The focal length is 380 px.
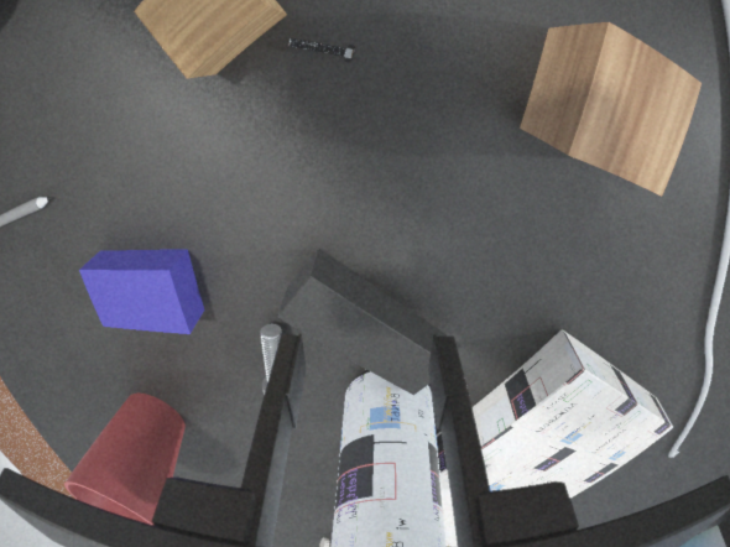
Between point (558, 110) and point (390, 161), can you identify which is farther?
point (390, 161)

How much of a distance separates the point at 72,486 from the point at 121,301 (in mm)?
158

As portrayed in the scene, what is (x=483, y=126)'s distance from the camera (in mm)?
144

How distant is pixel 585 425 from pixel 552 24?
8.80 inches

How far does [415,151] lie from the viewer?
15.2 centimetres

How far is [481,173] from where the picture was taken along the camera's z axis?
0.509ft

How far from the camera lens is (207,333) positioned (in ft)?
0.688

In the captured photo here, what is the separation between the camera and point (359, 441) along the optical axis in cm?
17.5

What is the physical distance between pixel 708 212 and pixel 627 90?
0.446 feet

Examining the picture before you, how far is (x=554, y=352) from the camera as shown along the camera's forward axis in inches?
7.68

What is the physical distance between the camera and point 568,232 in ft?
0.549

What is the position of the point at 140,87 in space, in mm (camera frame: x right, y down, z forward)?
(-102, -84, 136)

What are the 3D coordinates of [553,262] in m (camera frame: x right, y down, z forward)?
(0.097, -0.005, 0.177)

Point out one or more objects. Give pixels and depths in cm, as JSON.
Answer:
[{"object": "can", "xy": [387, 473], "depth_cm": 15.4}, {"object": "pen", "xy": [14, 214], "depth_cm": 16.2}, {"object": "bolt", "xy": [324, 48], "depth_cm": 12.6}, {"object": "cup", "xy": [130, 459], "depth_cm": 19.6}, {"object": "block", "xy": [611, 103], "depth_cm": 9.3}, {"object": "box", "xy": [559, 423], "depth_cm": 19.6}]

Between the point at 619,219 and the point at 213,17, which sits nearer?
the point at 213,17

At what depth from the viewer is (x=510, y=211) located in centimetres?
16.3

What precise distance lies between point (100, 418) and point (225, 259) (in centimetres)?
25.3

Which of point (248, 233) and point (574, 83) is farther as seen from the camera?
point (248, 233)
